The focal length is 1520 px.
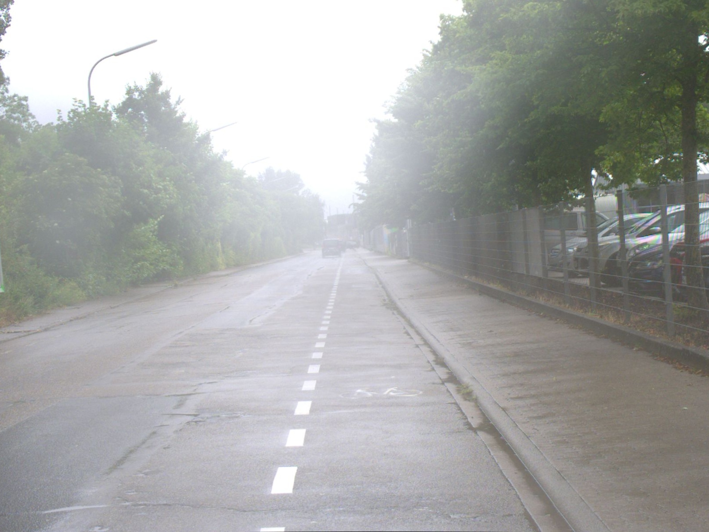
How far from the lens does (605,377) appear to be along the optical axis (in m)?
13.7

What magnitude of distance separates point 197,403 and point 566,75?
19.5 feet

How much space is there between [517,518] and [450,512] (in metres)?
0.41

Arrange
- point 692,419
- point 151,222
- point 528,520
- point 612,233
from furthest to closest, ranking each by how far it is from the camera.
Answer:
point 151,222 > point 612,233 > point 692,419 > point 528,520

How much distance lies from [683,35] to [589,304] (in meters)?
7.51

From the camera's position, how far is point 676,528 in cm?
733

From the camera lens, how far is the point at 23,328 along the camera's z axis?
34.5m

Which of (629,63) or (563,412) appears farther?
(629,63)

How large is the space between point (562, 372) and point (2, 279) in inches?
918

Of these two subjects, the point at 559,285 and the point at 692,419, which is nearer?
the point at 692,419

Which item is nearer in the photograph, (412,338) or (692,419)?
(692,419)

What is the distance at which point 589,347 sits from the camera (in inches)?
685

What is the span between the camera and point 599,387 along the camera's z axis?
42.6 feet

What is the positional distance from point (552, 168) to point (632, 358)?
14.2 m

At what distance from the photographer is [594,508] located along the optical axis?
793 centimetres

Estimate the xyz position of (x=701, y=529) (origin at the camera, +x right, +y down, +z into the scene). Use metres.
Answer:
(1.63, 1.23, 7.12)

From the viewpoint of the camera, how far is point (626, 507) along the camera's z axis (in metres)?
7.90

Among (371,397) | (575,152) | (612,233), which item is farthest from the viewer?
(575,152)

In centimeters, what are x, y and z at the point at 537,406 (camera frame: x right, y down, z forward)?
(150, 114, 1241)

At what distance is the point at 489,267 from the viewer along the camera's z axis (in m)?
39.6

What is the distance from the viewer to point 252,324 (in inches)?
1017

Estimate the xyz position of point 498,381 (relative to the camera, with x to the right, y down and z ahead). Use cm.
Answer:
(136, 108, 1434)

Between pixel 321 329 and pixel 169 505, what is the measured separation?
15.7 meters
